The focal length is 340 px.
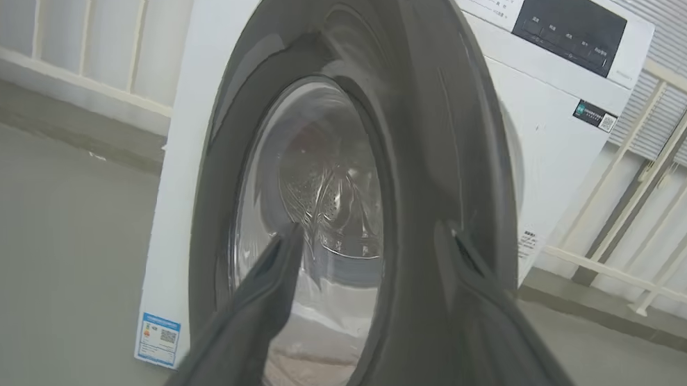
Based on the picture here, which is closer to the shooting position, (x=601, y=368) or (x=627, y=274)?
(x=601, y=368)

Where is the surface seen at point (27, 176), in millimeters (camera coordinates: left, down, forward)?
(897, -46, 994)

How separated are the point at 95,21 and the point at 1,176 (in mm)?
526

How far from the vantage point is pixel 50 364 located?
570 mm

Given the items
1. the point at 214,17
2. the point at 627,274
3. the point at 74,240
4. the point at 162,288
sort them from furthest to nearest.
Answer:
the point at 627,274
the point at 74,240
the point at 162,288
the point at 214,17

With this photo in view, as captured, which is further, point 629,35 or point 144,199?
point 144,199

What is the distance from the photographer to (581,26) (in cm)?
40.7

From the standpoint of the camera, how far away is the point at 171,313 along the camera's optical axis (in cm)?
57.5

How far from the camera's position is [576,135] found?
44.0cm

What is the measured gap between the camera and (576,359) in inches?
43.14

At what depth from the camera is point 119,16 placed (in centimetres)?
105.5

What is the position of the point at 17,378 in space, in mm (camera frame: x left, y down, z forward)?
(498, 284, 535)

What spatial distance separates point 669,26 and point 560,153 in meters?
1.208

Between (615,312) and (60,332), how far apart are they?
1.895 meters

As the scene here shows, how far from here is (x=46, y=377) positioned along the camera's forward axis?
552mm

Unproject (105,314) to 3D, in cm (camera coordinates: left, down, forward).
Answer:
(46.1, 23.6, 69.1)

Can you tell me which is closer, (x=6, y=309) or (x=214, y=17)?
(x=214, y=17)

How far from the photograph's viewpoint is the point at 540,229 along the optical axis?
0.486 metres

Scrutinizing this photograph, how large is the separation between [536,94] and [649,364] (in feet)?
4.677

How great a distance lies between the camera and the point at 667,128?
4.038 feet

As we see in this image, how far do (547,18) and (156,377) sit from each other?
0.822 m

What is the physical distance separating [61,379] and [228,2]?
62.5 centimetres

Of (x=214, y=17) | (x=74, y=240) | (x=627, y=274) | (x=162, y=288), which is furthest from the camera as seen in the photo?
(x=627, y=274)
